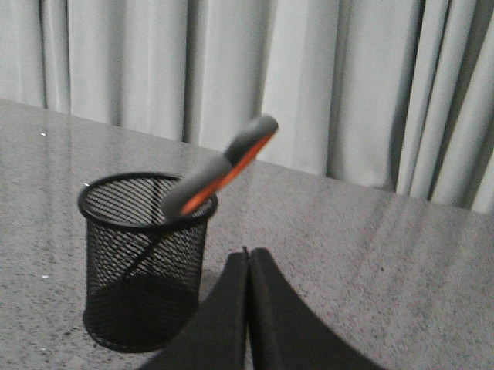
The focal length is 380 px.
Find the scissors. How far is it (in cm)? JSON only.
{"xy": [211, 176], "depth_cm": 17.6}
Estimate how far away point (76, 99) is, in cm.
81.4
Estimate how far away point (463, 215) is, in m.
0.56
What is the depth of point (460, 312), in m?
0.34
